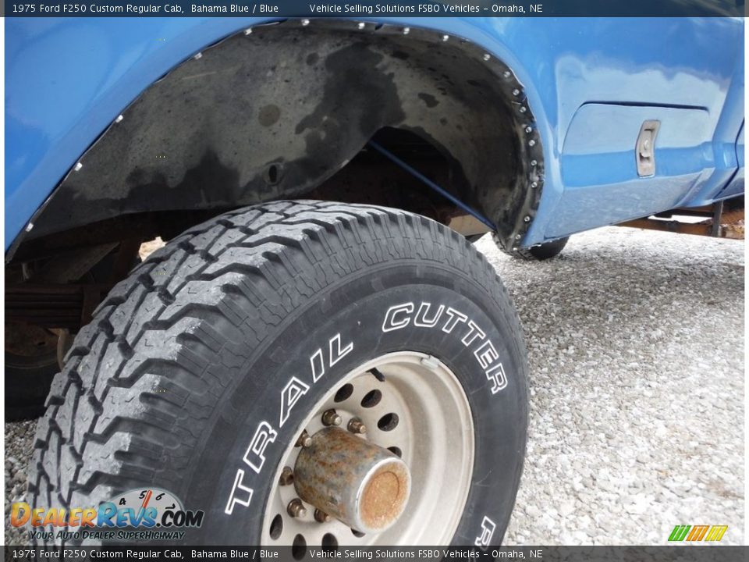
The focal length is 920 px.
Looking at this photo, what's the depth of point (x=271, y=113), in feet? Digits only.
4.9

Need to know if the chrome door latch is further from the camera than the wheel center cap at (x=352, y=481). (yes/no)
Yes.

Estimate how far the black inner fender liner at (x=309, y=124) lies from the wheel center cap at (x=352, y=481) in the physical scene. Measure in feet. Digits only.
1.9

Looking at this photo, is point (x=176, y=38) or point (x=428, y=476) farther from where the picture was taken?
point (x=428, y=476)

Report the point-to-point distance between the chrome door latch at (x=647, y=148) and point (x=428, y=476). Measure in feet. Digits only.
2.9

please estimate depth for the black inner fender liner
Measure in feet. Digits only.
5.1

